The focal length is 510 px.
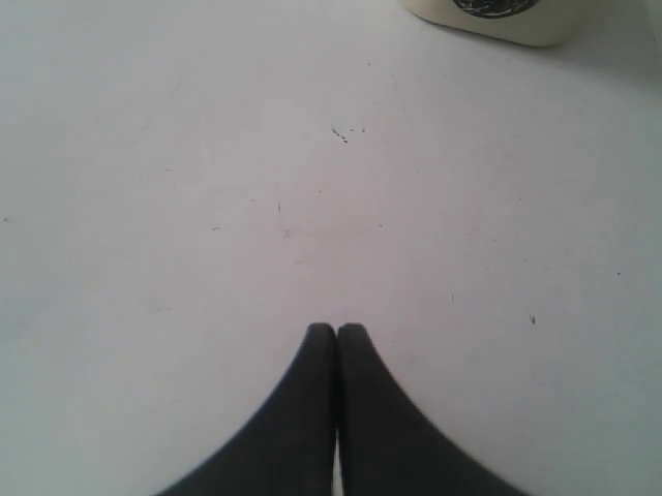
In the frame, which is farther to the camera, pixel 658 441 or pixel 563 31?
pixel 563 31

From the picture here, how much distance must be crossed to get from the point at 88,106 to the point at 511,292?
0.253 metres

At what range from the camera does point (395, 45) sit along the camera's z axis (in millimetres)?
379

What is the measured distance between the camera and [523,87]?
373 millimetres

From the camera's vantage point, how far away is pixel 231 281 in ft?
0.783

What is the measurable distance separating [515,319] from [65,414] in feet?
0.660

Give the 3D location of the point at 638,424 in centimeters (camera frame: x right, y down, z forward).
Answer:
(13.8, 8.9, 22.9)

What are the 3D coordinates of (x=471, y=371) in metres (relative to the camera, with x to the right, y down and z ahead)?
(0.064, 0.066, 0.230)

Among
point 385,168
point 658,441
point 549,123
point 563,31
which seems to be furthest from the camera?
point 563,31

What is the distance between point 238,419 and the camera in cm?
20.3

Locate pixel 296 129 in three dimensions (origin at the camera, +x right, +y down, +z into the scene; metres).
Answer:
(-0.020, -0.058, 0.308)

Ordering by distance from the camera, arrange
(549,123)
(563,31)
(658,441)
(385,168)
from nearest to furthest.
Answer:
(658,441) < (385,168) < (549,123) < (563,31)

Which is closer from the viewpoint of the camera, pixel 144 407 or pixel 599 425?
pixel 144 407

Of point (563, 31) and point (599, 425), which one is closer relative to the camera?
point (599, 425)

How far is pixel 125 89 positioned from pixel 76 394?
0.182 m

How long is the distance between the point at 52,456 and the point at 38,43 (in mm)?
249

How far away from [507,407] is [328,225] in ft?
0.392

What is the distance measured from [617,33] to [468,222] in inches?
11.32

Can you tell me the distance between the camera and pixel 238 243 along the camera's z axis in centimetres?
25.2

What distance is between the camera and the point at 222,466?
0.065 m

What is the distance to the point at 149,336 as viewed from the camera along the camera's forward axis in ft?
0.712

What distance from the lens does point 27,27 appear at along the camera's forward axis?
1.069ft

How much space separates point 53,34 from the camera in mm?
326
